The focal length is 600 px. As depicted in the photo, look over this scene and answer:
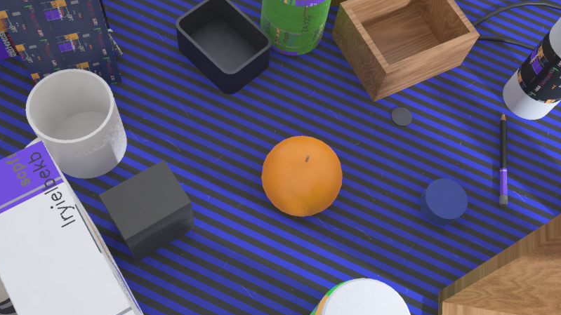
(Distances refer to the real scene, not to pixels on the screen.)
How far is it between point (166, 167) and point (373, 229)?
0.755 ft

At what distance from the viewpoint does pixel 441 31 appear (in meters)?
0.733

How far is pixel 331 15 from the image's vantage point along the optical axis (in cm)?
75.3

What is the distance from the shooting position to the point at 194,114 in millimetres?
678

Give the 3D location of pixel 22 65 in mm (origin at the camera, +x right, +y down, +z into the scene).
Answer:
(-294, -105, 685)

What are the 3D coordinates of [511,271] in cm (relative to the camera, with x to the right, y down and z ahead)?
(18.5, 9.1, 47.8)

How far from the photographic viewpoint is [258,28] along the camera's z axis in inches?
26.82

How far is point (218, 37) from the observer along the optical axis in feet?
2.364

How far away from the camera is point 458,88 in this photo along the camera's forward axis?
0.725 metres

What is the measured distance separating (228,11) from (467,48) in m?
0.285

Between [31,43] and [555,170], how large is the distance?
0.583m

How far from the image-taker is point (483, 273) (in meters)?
0.507

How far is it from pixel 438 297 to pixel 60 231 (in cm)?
38.9

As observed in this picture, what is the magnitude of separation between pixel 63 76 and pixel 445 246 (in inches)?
16.97

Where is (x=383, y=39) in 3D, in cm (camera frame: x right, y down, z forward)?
(12.7, -14.6, 74.1)

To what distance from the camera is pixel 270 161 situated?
1.956 ft

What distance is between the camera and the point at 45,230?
39.8cm

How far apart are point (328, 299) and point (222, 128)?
0.266 meters
